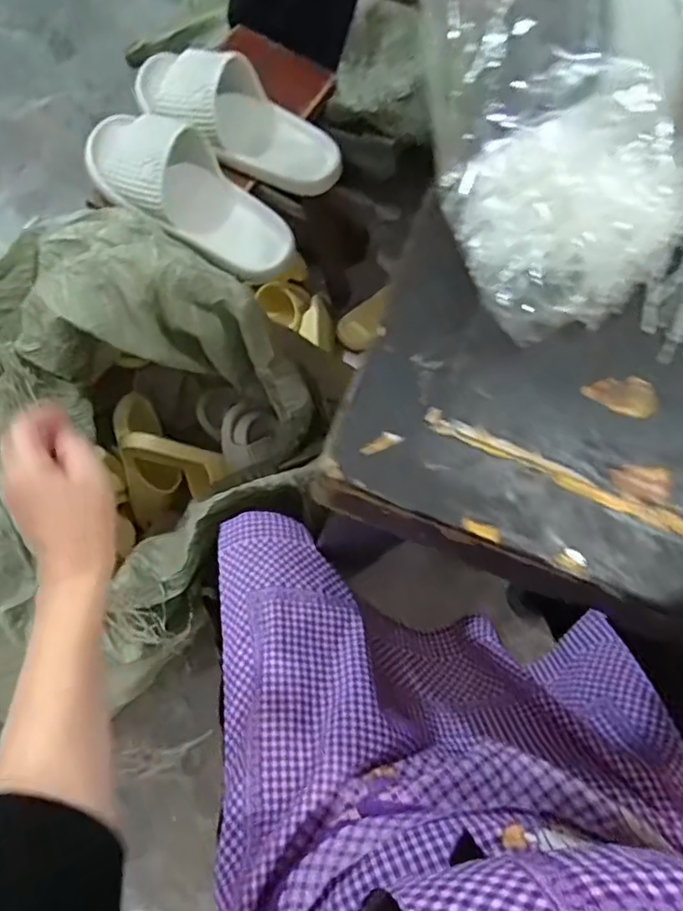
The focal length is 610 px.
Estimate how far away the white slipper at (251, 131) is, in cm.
73.0
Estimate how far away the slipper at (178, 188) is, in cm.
70.1
